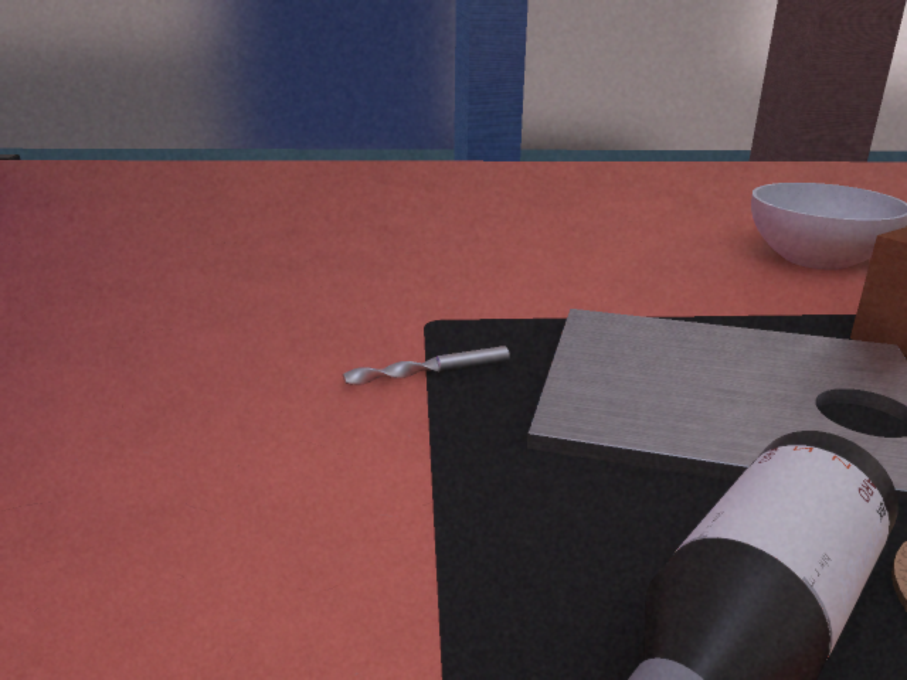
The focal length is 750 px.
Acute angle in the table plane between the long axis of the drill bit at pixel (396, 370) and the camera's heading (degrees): 70
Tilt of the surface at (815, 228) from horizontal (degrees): 80
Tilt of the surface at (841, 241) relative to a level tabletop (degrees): 69
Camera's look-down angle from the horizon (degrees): 25
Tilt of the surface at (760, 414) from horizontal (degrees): 0
